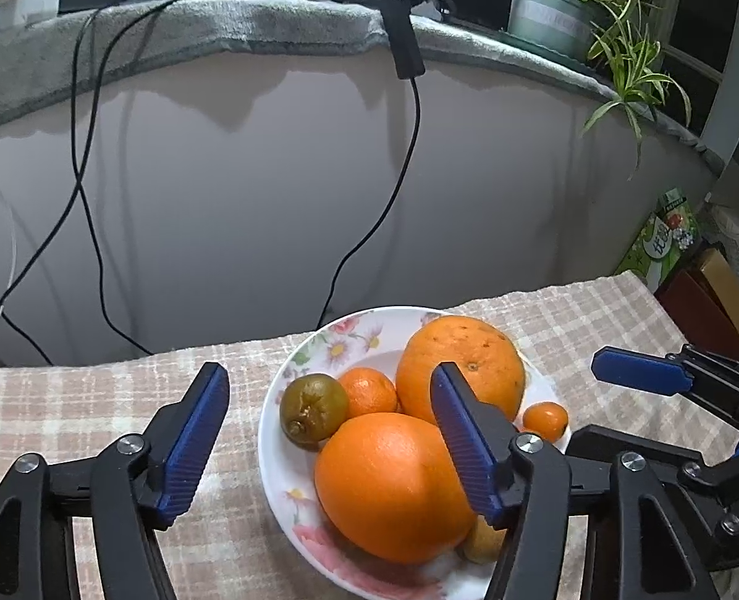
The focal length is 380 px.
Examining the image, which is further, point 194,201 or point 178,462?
point 194,201

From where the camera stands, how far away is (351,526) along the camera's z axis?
13.4cm

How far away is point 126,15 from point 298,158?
0.631 ft

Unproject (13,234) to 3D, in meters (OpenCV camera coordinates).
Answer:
(-0.329, -0.054, 0.234)

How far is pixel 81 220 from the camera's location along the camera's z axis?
0.264 m

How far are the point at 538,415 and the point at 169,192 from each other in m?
0.324

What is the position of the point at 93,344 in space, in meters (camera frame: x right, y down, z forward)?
(-0.328, 0.061, 0.368)

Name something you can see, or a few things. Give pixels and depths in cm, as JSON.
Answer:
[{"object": "grey-covered sill", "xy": [214, 27], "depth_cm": 19.2}, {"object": "flowered plate", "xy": [275, 477], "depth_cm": 15.4}, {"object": "potted plant", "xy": [566, 2], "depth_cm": 31.8}, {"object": "greenish citrus", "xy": [313, 409], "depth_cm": 16.3}]

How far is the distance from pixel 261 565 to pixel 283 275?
12.12 inches

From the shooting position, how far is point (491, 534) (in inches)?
5.50

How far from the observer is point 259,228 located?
1.155ft

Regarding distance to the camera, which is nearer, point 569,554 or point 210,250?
point 569,554

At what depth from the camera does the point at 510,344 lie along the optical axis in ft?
0.653

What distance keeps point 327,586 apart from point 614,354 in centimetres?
18.2

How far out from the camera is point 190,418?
0.084 meters

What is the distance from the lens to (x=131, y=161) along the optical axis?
251 millimetres

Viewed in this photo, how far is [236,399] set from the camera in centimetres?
20.9

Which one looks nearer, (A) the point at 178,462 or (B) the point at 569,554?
(A) the point at 178,462
